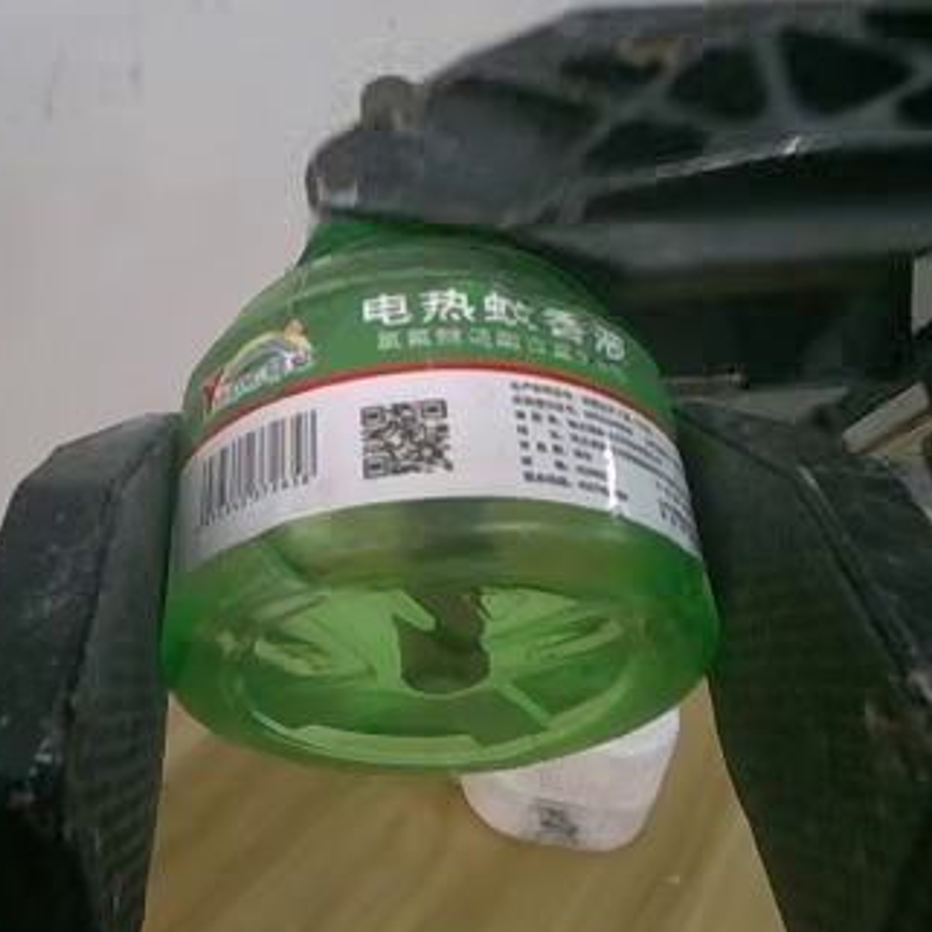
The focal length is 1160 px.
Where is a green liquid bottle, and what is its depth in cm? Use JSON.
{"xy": [439, 538], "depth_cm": 7.4}
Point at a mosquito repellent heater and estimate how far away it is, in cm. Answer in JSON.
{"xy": [576, 785], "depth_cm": 32.4}
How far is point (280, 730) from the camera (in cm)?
9.1
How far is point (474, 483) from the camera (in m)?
0.075
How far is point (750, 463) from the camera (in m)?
0.080
